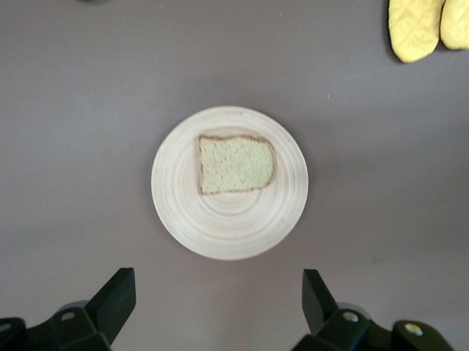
1. How far must the jaws travel forward to reach the level of the plate at x=231, y=227?
[A] 25 centimeters
[B] 75 centimeters
[C] 43 centimeters
C
2. How far must the jaws travel forward to reach the level of the toast at x=236, y=164?
[A] 62 centimeters
[B] 40 centimeters
[C] 26 centimeters
B
3. how do i move the hand so it points straight at the toast at x=236, y=164, left/right and up/down
[A] 1 centimeter to the right, 6 centimeters down
[B] 1 centimeter to the right, 6 centimeters up
B
4. Is the robot's tool lined up with the plate at x=231, y=227, allowing 4 centimeters of error?
[A] No
[B] Yes
A
